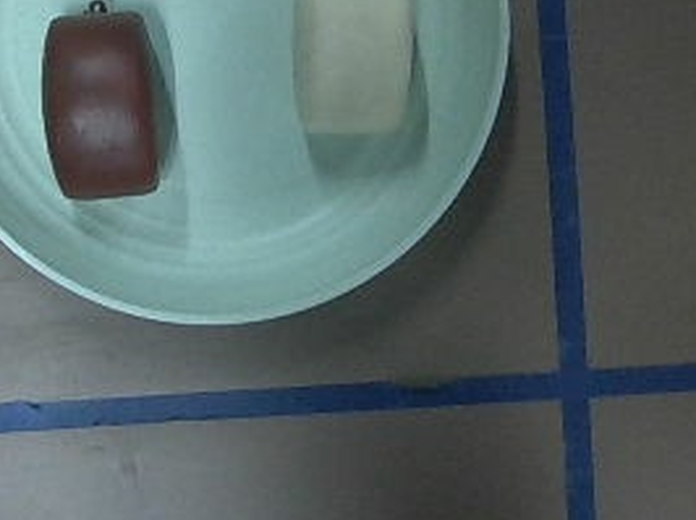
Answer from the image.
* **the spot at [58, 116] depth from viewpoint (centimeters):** 38
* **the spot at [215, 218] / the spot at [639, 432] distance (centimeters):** 17
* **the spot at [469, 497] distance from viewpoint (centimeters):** 45
